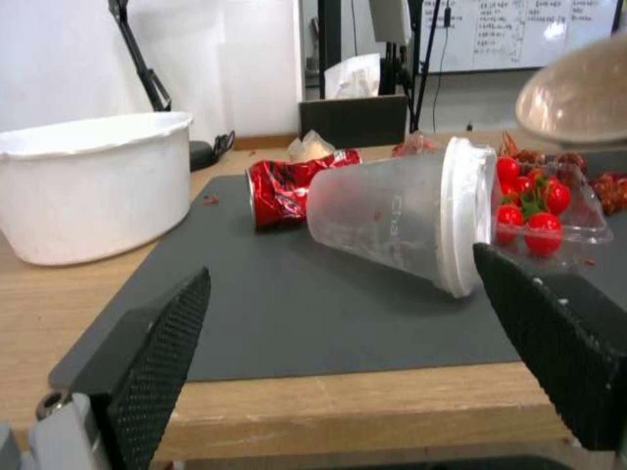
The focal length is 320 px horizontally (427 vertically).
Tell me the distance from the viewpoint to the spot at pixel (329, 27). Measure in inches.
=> 32.4 in
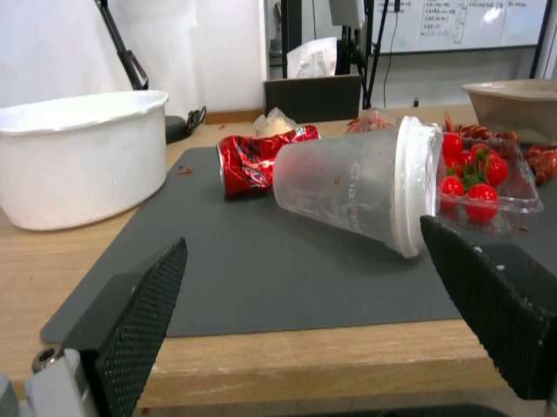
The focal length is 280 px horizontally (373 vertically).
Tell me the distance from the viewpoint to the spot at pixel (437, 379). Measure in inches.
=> 6.2 in
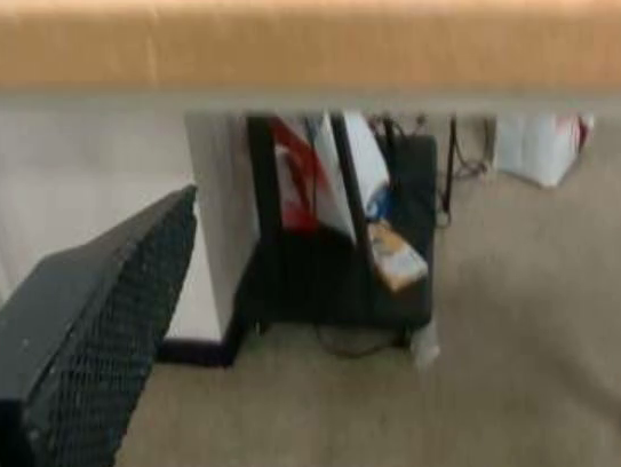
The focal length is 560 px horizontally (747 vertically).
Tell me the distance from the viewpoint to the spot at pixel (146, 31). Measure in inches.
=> 7.9 in
